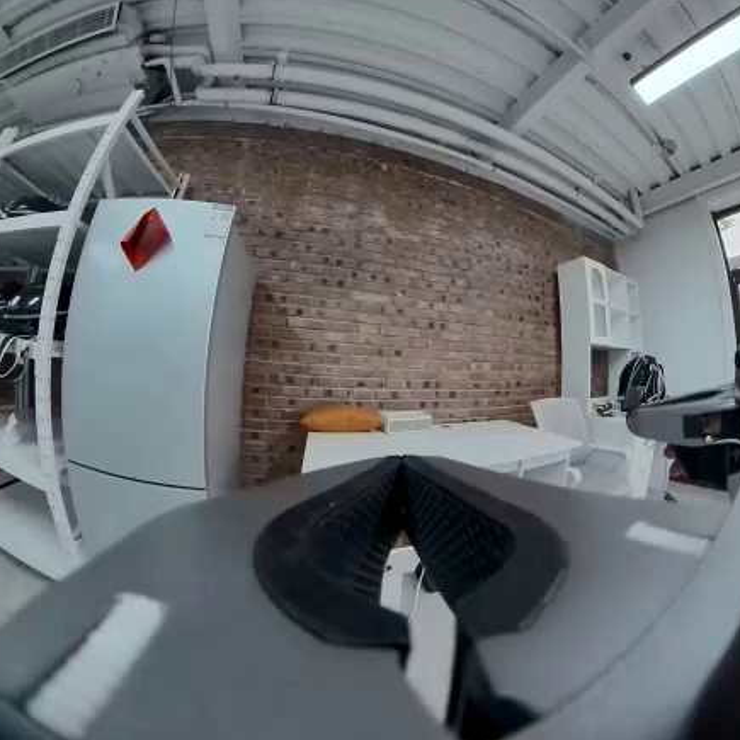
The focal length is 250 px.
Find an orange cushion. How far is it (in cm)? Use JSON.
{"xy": [327, 419], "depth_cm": 111.5}
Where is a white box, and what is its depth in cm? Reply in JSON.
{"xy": [405, 419], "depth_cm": 123.9}
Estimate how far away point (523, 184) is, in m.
1.821
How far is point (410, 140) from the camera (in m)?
1.441
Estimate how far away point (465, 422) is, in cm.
154.0
